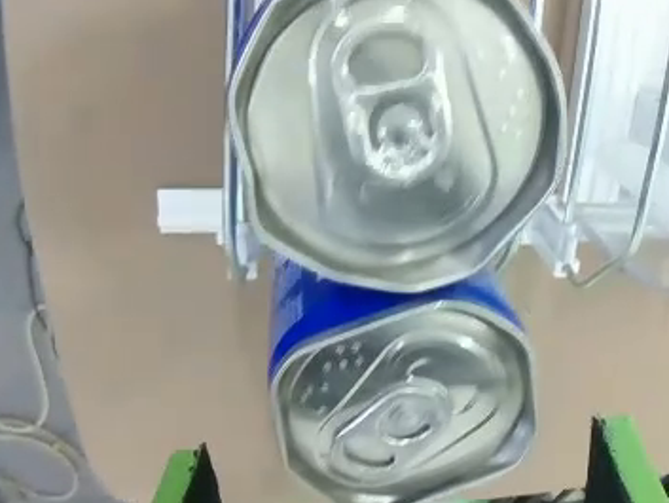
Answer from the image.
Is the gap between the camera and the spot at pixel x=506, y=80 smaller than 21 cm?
Yes
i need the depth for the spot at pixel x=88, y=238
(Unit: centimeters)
25.9 cm
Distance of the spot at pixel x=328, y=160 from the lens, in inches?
4.0 in
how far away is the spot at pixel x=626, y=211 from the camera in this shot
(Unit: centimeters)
24.2 cm
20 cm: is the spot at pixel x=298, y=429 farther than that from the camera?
No
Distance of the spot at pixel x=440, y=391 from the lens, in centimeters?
12.2 cm
